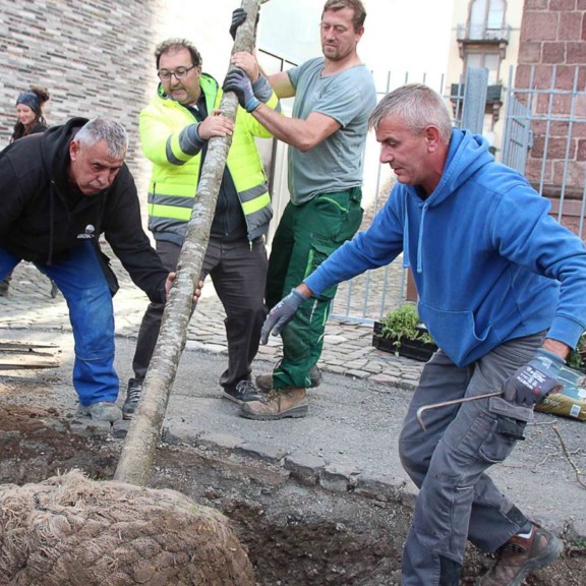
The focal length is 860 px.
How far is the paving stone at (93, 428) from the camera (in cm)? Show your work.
Edge pixels: (69, 424), (112, 432)
Physical size: about 23.2 cm
Size in pixels = sqrt((112 - 69)^2 + (432 - 424)^2) = 44 px
Distance = focal length * physical size / size in pixels = 860 * 23.2 / 44 = 453.5 cm
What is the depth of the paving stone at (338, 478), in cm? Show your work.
Edge pixels: (319, 478), (358, 478)
Physical size: about 19.2 cm
Size in pixels = 358 - 319 = 39 px
Distance = focal length * physical size / size in pixels = 860 * 19.2 / 39 = 423.4 cm
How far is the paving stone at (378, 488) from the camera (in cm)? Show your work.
Edge pixels: (356, 485), (410, 493)
Physical size: about 26.4 cm
Size in pixels = sqrt((410 - 356)^2 + (493 - 485)^2) = 55 px
Distance = focal length * physical size / size in pixels = 860 * 26.4 / 55 = 412.8 cm
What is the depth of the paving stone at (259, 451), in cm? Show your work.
Edge pixels: (239, 446), (284, 457)
Physical size: about 24.1 cm
Size in pixels = sqrt((284 - 239)^2 + (457 - 446)^2) = 46 px
Distance = focal length * physical size / size in pixels = 860 * 24.1 / 46 = 450.6 cm
